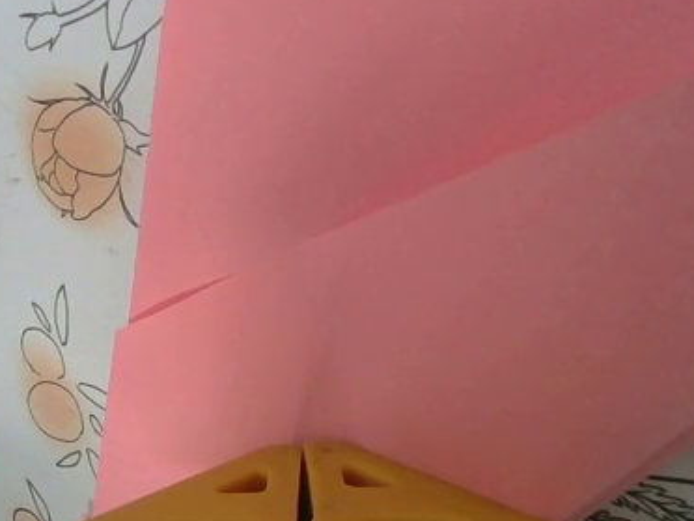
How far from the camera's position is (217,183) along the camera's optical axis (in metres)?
0.09

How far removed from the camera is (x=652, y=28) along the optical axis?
6.1 cm

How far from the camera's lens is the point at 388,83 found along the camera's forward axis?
7.3 centimetres

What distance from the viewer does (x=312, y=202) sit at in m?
0.08

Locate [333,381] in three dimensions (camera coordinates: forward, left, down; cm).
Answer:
(8.7, 0.2, 1.4)

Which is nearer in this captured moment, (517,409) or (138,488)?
(517,409)

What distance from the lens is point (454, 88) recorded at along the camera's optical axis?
0.07 metres

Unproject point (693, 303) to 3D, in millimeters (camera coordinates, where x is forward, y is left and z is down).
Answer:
(66, -30, 4)

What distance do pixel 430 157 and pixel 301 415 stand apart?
0.120 ft

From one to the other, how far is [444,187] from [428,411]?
25mm

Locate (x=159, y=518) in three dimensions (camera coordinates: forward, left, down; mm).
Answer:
(73, 19, 25)

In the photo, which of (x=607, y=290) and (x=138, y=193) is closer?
(x=607, y=290)

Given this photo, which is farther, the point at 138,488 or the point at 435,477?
the point at 138,488

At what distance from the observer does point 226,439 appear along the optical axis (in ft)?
0.32

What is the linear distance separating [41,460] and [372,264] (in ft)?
0.25

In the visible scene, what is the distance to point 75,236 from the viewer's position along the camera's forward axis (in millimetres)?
102

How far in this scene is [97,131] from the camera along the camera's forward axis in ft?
0.31

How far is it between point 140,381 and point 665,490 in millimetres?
66

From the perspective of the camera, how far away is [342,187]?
7.9 cm
